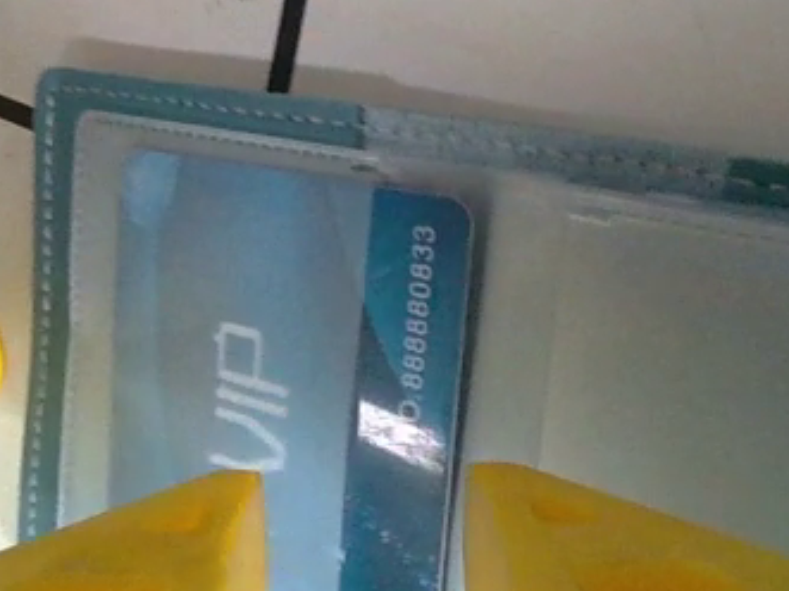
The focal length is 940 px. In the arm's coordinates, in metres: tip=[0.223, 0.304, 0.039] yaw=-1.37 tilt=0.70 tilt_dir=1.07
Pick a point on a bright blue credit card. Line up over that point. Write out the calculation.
Bright blue credit card: pixel (413, 375)
Going straight down, the gripper lands at: (458, 453)
Error right in the image ≈ -0.006 m
Error up in the image ≈ 0.008 m
Image right, in the arm's axes = (cos(yaw), sin(yaw)) = (cos(-1.37), sin(-1.37)) = (0.199, -0.980)
Image up, in the arm's axes = (-sin(yaw), cos(yaw)) = (0.980, 0.199)
Move = error right · image right + error up · image up = -0.006 · (0.199, -0.980) + 0.008 · (0.980, 0.199) = (0.007, 0.007) m
Target = tip + move = (0.223, 0.304) + (0.007, 0.007) = (0.230, 0.311) m
Distance to move = √(0.007² + 0.007²) = 0.010 m
Already lined up (within 0.02 m)? 0.010 < 0.02, so yes
